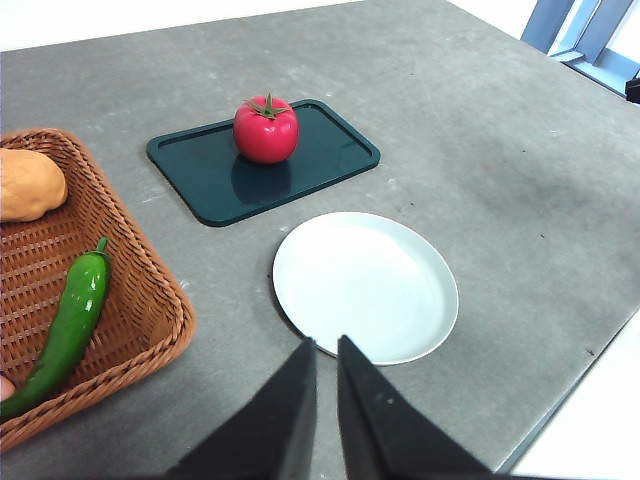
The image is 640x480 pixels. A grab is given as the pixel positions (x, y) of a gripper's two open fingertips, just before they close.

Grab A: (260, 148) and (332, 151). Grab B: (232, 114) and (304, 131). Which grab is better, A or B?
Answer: B

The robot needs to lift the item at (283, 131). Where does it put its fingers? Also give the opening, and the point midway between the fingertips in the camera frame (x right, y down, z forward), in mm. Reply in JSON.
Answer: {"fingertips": [[229, 127], [299, 123]], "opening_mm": 88, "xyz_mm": [-75, -140, 552]}

